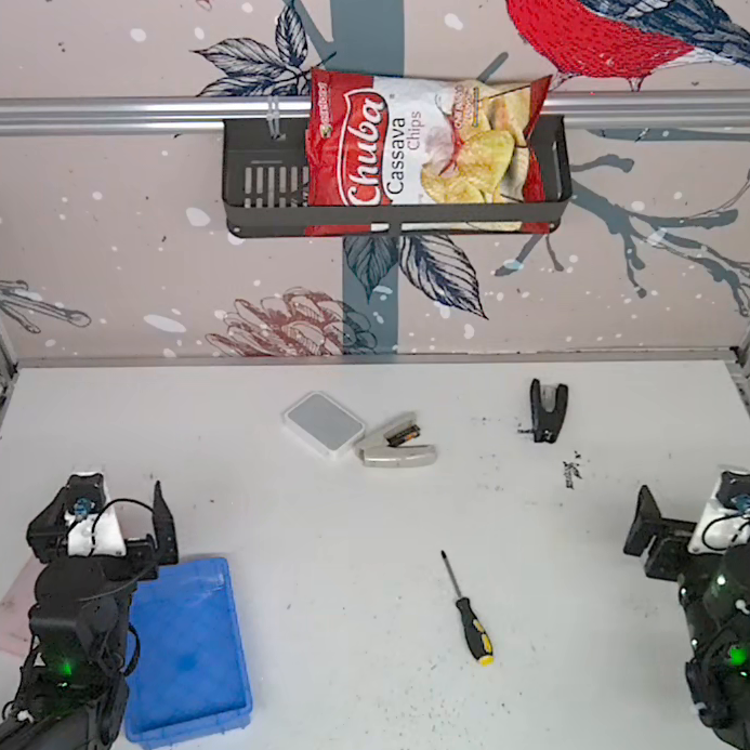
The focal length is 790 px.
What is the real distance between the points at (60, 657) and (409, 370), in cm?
75.5
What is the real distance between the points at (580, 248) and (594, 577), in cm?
46.9
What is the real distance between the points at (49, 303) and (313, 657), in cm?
67.2
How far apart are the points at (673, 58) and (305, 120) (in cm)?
44.3
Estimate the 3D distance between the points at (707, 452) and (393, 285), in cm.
51.4
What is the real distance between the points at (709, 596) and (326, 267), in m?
0.690
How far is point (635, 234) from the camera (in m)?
1.118
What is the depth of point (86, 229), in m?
1.085
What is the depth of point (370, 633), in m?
0.942
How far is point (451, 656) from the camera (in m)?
0.923
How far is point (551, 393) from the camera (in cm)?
117.6
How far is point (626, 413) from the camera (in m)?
1.173
